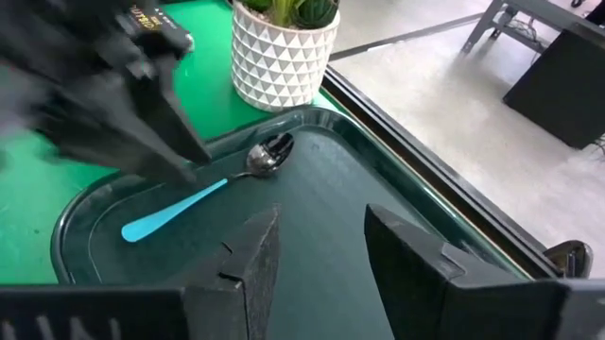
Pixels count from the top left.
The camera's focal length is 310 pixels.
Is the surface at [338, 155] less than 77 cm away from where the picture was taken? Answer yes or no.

yes

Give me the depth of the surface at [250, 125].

37.3 cm

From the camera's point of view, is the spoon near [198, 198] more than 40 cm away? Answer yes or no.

no

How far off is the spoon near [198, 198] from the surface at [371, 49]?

224.8 cm

